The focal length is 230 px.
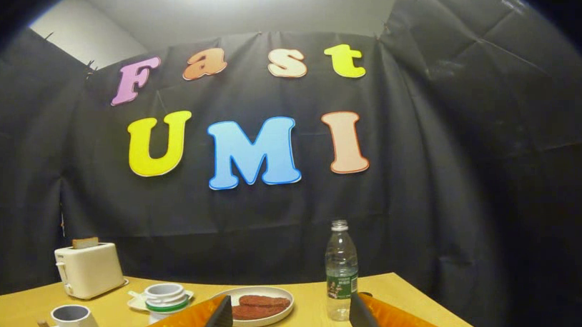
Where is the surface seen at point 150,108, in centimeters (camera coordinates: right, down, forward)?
(-69.2, -35.4, 100.2)

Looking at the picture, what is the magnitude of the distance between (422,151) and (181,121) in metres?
1.034

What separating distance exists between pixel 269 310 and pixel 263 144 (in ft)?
2.258

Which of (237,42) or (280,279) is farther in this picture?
(237,42)

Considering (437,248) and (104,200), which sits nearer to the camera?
(437,248)

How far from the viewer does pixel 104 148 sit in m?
0.969

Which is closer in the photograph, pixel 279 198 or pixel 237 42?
pixel 279 198

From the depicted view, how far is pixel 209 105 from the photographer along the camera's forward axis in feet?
3.188

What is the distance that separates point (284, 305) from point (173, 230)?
24.42 inches

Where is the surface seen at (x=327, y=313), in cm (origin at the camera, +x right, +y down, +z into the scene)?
(7.8, 36.1, 39.8)

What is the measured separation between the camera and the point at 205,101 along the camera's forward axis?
0.979 m

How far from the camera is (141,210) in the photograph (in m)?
0.854

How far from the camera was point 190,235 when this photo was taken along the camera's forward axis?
82.1 cm

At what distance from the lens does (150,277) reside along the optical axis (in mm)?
768

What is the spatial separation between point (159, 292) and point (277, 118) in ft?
2.735

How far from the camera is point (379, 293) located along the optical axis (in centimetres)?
47.9

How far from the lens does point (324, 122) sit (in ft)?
3.167

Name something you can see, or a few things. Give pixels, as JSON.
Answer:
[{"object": "clear water bottle", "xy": [341, 271]}, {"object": "white mug", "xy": [74, 323]}, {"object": "cream toaster", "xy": [87, 269]}]
